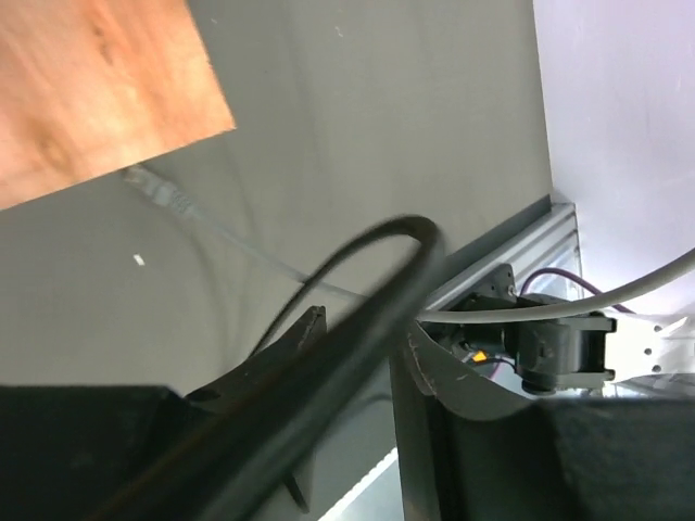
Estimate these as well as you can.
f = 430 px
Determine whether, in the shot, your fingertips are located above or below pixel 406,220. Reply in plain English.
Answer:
In the shot, the fingertips are below pixel 406,220.
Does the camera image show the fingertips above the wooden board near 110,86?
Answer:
No.
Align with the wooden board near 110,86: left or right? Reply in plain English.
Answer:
From the hand's current position, the wooden board near 110,86 is to the left.
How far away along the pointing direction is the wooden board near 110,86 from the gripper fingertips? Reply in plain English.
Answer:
The gripper's remaining advance to be level with the wooden board near 110,86 is 0.150 m.
